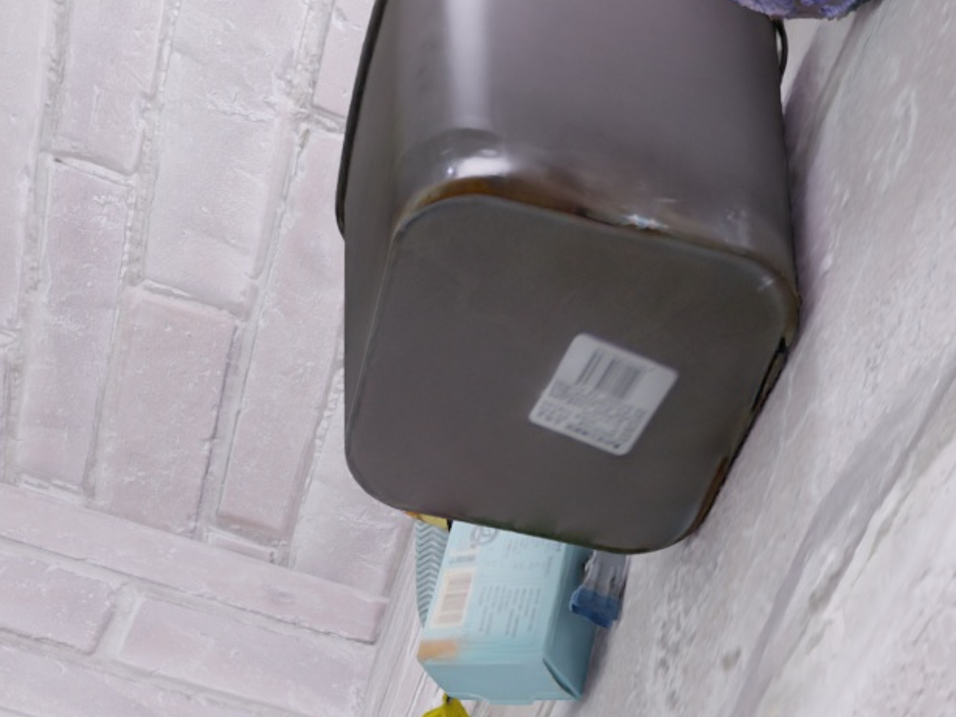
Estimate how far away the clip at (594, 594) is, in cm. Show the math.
Opposite edges: (621, 555), (589, 622)
Physical size ~ 3.7 cm
Size in the image = sqrt((621 - 589)**2 + (622 - 555)**2) = 74 px
Focal length ~ 1420 px
Distance = focal length * physical size / size in the image = 1420 * 3.7 / 74 = 71.0 cm
